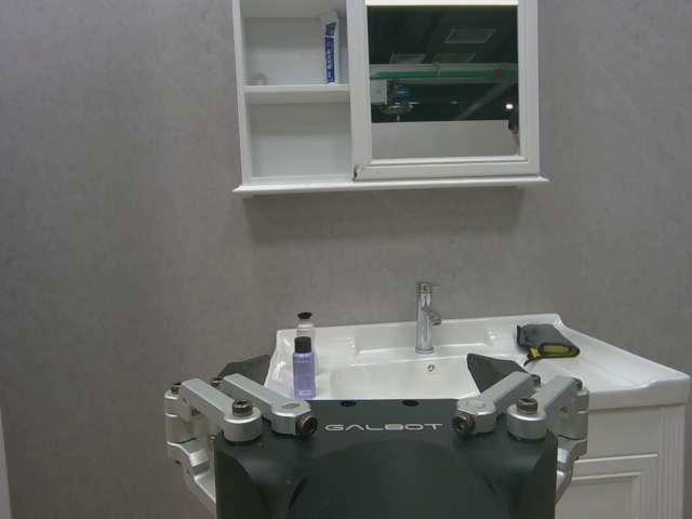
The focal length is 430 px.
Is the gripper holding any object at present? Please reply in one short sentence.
No, the gripper does not appear to be holding anything.
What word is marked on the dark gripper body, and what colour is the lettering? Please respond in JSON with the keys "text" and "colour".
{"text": "GALBOT", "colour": "white"}
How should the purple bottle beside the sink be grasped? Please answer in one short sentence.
It should be grasped gently around its body and kept upright, avoiding contact with the neighbouring bottle.
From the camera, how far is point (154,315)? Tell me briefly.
The camera is separated from point (154,315) by 1.139m.
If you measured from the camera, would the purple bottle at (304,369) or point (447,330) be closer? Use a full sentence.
Comparing the purple bottle at (304,369) with point (447,330), the nearer to the camera is the purple bottle at (304,369).
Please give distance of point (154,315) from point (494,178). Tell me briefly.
The 3D distance between point (154,315) and point (494,178) comes to 0.957m.
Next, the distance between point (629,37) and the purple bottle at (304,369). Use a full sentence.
In the real scene, point (629,37) and the purple bottle at (304,369) are separated by 1.243m, point to point.
